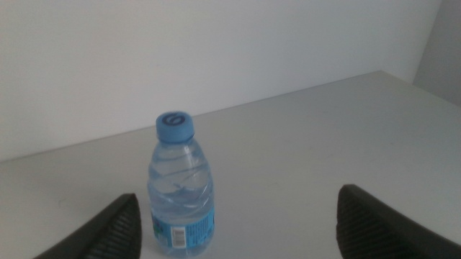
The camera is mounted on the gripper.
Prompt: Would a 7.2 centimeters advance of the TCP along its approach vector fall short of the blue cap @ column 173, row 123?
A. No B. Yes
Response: B

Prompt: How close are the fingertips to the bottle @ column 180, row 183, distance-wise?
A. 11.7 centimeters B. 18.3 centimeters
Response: B

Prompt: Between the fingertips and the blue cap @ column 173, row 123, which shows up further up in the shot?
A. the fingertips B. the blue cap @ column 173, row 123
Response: B

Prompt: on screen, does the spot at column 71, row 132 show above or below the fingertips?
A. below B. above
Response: B

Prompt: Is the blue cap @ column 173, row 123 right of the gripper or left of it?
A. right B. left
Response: B

